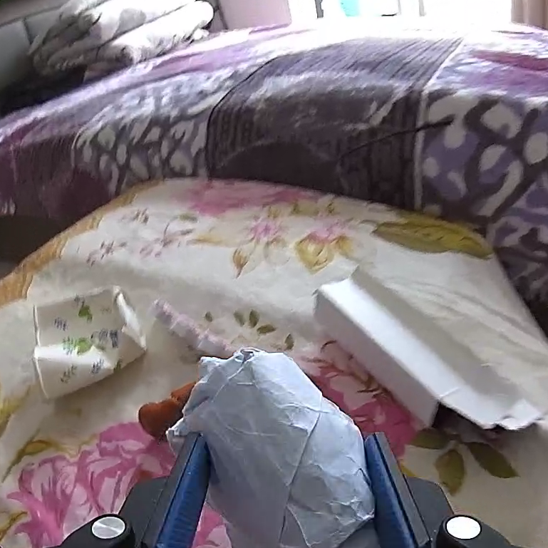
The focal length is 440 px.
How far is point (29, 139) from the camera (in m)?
0.713
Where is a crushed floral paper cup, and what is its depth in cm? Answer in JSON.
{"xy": [86, 346], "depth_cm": 28.7}
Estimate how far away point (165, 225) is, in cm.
42.7
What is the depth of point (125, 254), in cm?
39.2
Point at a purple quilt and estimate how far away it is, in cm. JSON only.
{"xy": [360, 115], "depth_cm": 42.1}
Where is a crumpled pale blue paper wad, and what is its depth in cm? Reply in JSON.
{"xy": [289, 464], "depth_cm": 10.5}
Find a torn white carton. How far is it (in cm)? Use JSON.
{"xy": [410, 350], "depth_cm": 22.5}
